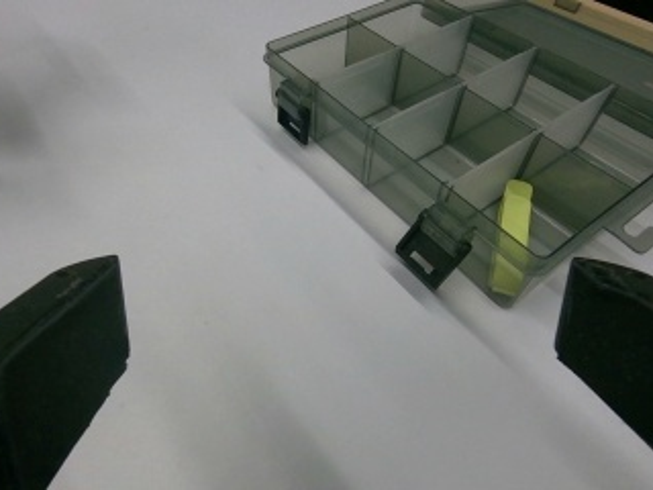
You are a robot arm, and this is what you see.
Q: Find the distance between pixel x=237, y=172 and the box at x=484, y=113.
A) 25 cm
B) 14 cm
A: B
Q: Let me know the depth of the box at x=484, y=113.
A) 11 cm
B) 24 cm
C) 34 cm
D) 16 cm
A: B
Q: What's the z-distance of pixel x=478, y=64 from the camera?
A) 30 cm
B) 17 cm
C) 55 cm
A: A
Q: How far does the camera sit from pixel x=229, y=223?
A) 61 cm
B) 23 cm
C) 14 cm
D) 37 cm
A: B
